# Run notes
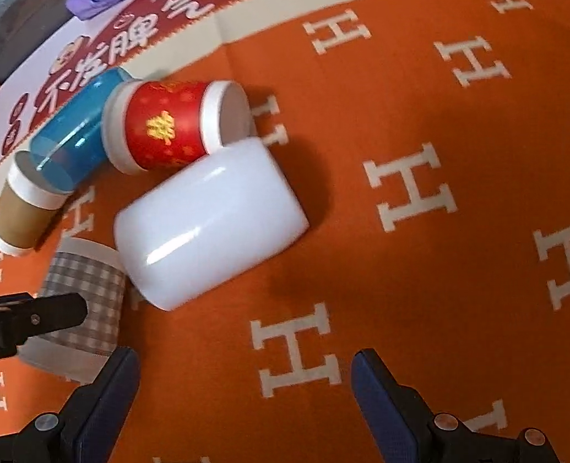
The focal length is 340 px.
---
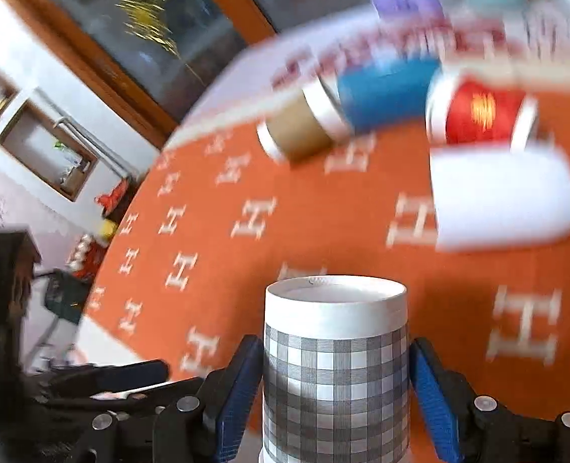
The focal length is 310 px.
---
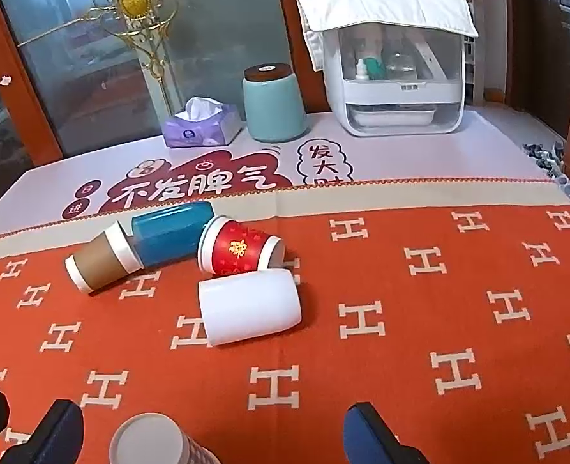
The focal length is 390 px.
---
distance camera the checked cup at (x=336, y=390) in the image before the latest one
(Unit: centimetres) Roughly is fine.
Looks like 9cm.

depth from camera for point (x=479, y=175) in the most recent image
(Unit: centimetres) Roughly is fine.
Depth: 62cm.

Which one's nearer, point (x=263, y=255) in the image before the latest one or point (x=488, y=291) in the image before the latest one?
Closer: point (x=488, y=291) in the image before the latest one

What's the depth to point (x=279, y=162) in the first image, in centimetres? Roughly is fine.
22cm or so.

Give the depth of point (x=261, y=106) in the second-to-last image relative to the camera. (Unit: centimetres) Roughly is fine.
50cm, roughly.

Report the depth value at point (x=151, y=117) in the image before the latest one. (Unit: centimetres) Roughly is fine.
128cm from the camera.

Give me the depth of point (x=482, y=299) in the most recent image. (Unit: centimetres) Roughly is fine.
The camera is 41cm from point (x=482, y=299) in the most recent image.

